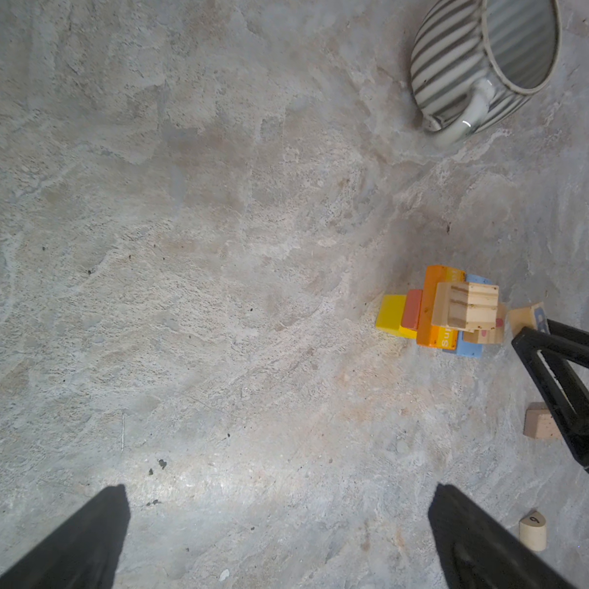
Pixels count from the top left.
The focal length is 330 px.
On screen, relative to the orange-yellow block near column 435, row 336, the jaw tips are lower.
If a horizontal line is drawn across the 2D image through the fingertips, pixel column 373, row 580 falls below it.
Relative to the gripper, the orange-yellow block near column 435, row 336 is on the right.
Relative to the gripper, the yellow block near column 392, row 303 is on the right.
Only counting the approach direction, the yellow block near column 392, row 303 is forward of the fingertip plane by 7.9 inches.
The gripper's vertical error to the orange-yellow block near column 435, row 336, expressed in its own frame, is 1.5 inches down.
